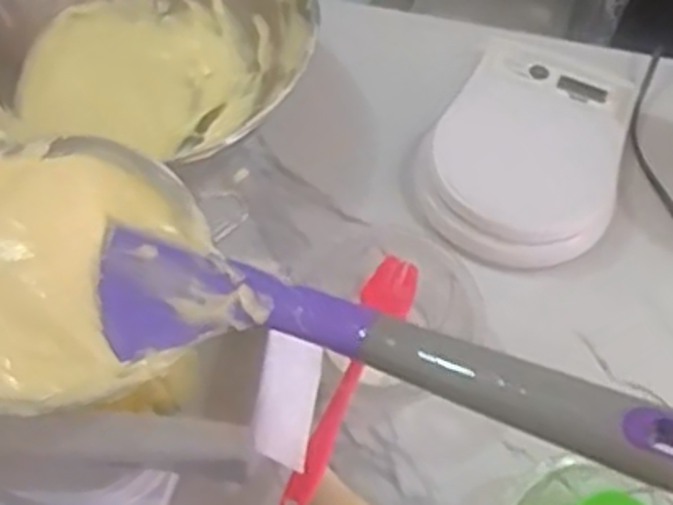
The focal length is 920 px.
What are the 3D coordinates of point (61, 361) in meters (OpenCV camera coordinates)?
(-0.123, 0.049, 0.404)

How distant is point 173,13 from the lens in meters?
0.74

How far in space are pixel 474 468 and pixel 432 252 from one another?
0.14 metres

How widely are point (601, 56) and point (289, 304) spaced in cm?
46.3

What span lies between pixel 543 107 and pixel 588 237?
4.72 inches

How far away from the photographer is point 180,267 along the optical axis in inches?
17.24

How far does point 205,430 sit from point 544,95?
405 mm

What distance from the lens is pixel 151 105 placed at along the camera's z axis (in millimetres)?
708

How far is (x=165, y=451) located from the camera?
46.6 cm

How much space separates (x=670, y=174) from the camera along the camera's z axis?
2.399 feet

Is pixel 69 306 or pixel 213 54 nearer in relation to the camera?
pixel 69 306

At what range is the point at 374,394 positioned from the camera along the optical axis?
23.00 inches

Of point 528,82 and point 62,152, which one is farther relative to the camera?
point 528,82

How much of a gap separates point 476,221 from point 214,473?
0.818ft

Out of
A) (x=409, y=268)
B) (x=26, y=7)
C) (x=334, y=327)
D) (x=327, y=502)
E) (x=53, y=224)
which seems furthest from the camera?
(x=26, y=7)

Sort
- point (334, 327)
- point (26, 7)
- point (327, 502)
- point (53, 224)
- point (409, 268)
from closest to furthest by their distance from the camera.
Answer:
point (334, 327) < point (53, 224) < point (327, 502) < point (409, 268) < point (26, 7)

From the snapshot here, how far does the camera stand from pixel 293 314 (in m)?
0.40

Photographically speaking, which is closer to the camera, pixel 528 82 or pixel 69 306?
pixel 69 306

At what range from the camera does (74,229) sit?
444 millimetres

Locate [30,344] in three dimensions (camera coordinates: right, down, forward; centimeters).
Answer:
(-13.8, 4.1, 40.5)

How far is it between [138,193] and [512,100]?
357 millimetres

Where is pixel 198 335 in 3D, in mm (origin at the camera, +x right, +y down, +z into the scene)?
(-62, 37, 410)

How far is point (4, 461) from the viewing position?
47.0cm
